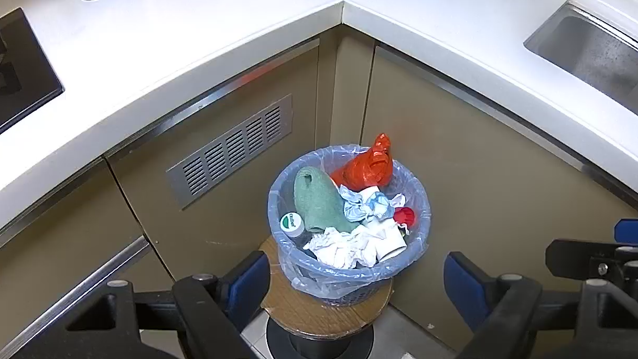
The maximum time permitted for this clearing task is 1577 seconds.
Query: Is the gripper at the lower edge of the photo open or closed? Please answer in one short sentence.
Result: The gripper is open.
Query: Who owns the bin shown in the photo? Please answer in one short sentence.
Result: The photo does not show who owns the bin, so I cannot tell.
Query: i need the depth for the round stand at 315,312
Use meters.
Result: 0.664 m
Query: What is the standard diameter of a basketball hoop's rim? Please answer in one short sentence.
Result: A standard basketball rim has an inside diameter of 18 inches, or about 46 centimetres.
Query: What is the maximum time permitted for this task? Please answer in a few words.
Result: 1577 seconds.
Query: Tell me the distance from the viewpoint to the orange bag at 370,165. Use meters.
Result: 0.597 m
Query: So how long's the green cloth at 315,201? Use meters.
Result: 0.101 m
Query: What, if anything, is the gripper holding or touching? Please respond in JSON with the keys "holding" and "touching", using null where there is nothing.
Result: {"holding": null, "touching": null}
